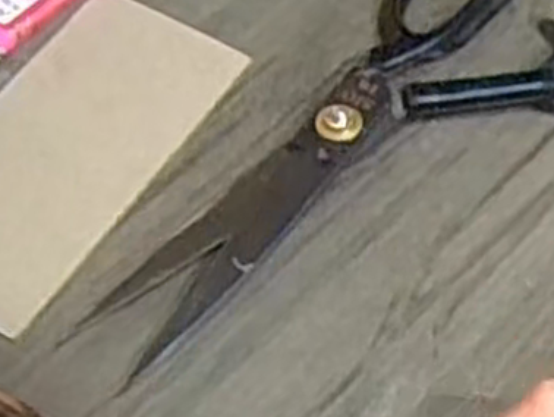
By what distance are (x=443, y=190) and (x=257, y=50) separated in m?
0.091

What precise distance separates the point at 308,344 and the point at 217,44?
0.428ft

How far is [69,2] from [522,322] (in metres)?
0.208

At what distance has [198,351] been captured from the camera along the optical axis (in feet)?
1.176

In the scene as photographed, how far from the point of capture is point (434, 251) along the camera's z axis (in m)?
0.381

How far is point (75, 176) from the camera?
0.399 m

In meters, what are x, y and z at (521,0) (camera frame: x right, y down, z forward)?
(0.095, -0.080, 0.442)

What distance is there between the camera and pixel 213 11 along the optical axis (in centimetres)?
44.1

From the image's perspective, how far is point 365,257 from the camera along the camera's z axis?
379 millimetres

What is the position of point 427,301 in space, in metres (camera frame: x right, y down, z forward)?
(0.049, 0.031, 0.370)

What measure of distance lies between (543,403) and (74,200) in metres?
0.177

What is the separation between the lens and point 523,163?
1.324 feet

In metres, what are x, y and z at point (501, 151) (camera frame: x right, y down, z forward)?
(0.081, -0.020, 0.406)

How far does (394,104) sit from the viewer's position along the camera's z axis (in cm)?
40.3

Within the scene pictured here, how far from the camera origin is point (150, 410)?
13.73 inches

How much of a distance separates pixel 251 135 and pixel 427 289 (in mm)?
87

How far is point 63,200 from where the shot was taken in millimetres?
393

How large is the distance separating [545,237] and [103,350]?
154mm
